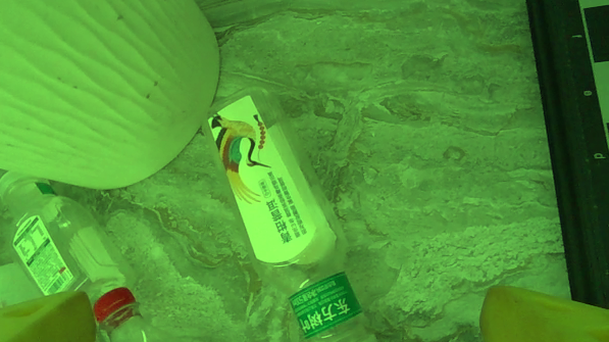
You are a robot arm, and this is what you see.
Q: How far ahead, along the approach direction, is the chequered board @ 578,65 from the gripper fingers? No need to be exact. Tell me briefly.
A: 0.17 meters.
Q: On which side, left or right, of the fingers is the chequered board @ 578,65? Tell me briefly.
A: Looks like right.
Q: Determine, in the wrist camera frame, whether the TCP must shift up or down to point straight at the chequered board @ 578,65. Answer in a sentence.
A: Move the hand up.
